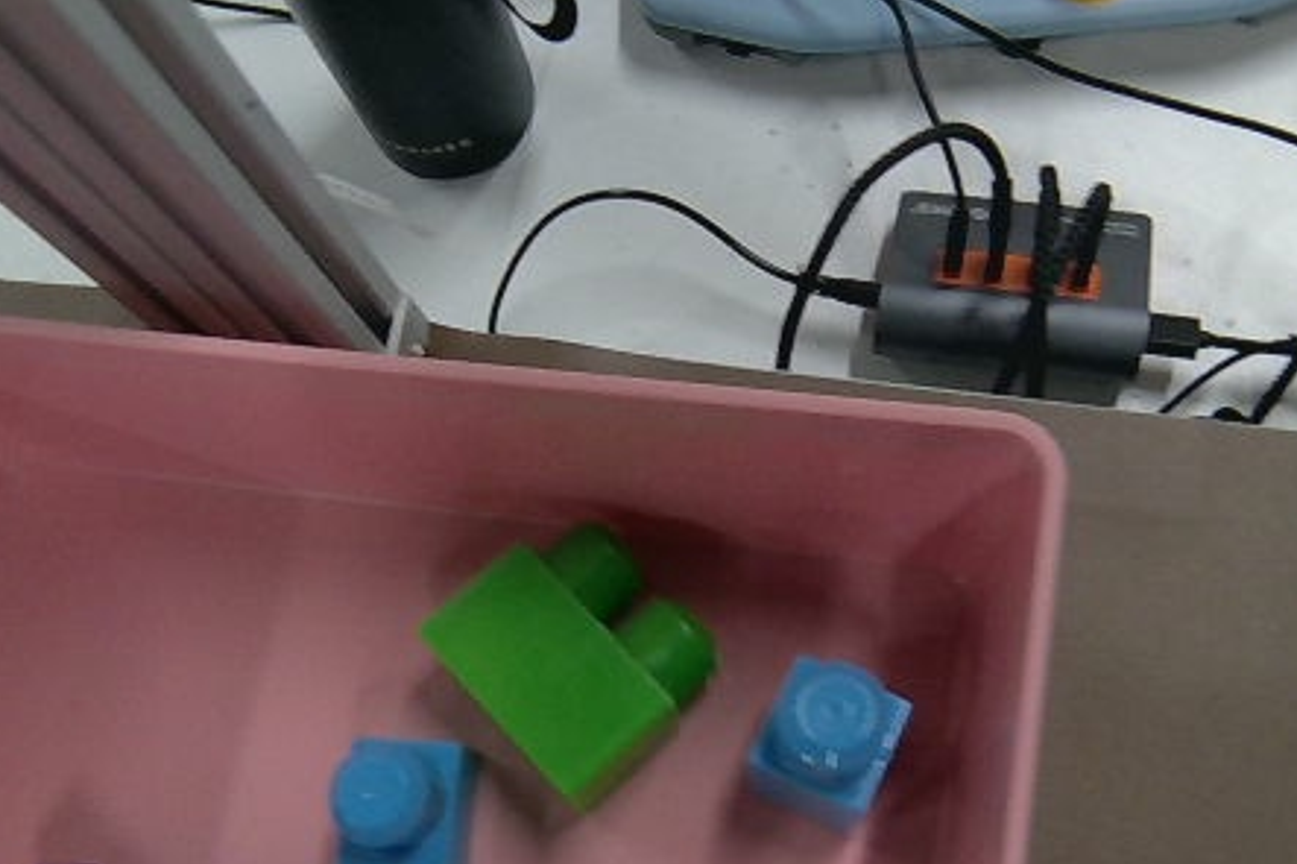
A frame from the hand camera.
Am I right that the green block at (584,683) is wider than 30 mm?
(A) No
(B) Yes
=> B
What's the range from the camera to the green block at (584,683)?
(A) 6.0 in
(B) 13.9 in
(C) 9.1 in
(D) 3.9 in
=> B
